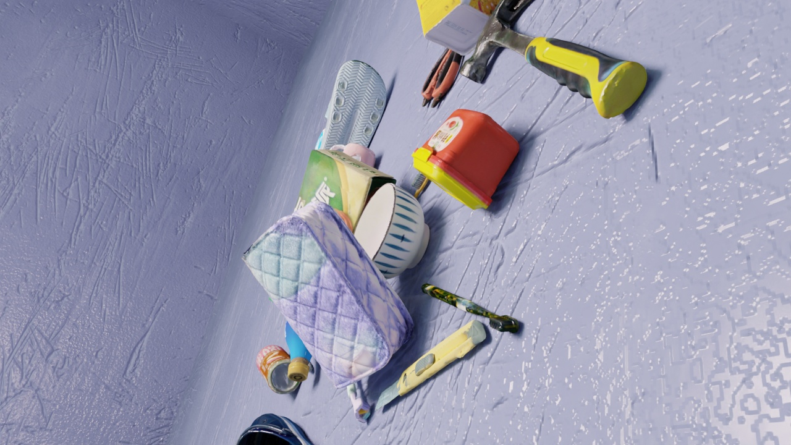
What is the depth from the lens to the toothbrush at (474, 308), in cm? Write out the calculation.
Edge pixels: (421, 290), (519, 329)
Physical size across the view ≈ 9.7 cm
Size in the image = √((519 - 421)² + (329 - 290)²) = 105 px
Focal length ≈ 570 px
Distance from the camera = focal length × physical size / size in the image = 570 × 9.7 / 105 = 52.7 cm
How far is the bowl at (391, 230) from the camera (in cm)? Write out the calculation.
Edge pixels: (370, 197), (418, 262)
Physical size across the view ≈ 9.7 cm
Size in the image = √((418 - 370)² + (262 - 197)²) = 81 px
Distance from the camera = focal length × physical size / size in the image = 570 × 9.7 / 81 = 68.3 cm
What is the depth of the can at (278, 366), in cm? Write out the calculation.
Edge pixels: (264, 346), (292, 392)
Physical size across the view ≈ 9.2 cm
Size in the image = √((292 - 264)² + (392 - 346)²) = 54 px
Distance from the camera = focal length × physical size / size in the image = 570 × 9.2 / 54 = 97.1 cm
